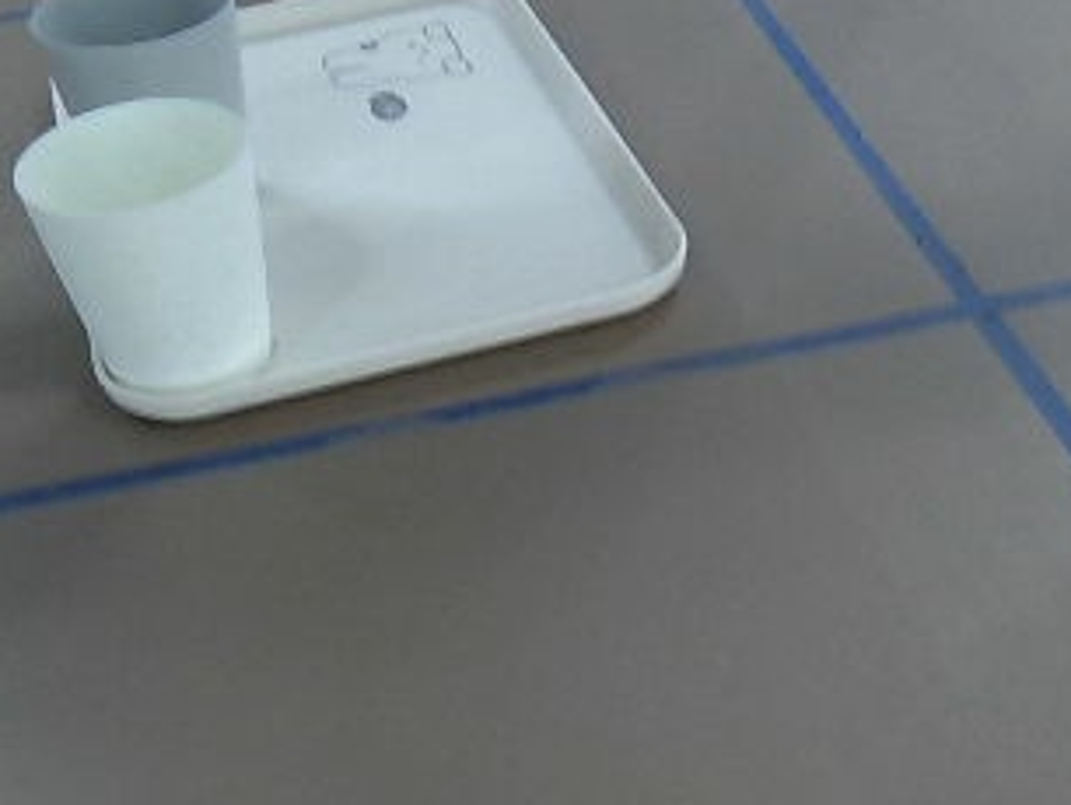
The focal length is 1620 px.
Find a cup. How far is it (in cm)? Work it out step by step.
Location: (138, 190)
Edges: (124, 102), (163, 386)
Apparent span = √((163 - 124)² + (386 - 102)²) = 287 px
True span ≈ 9.7 cm
Distance = focal length × true span / apparent span = 1620 × 9.7 / 287 = 54.8 cm
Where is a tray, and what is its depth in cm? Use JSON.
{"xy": [456, 204], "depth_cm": 66.0}
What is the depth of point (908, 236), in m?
0.621
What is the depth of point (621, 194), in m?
0.651
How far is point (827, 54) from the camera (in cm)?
73.3
